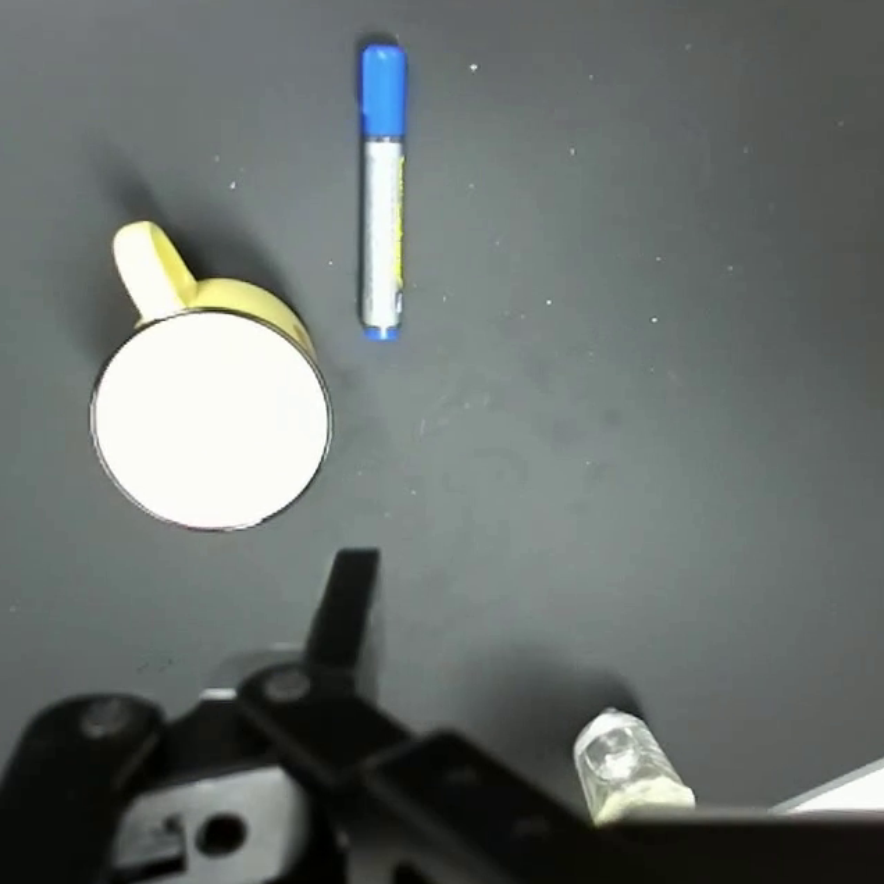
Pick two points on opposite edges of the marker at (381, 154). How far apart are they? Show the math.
Real span ~ 12.9 cm
Edge pixels: (378, 339), (384, 45)
Span in the image = sqrt((384 - 378)**2 + (339 - 45)**2) = 294 px
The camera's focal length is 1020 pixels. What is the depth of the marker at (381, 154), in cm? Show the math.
Depth = focal length * real span / span in the image = 1020 * 12.9 / 294 = 44.8 cm
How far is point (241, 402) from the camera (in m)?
0.409
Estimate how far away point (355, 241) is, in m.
0.479
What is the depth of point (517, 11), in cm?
45.4
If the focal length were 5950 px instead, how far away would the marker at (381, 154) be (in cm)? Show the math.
Depth = focal length * real span / span in the image = 5950 * 12.9 / 294 = 261.1 cm
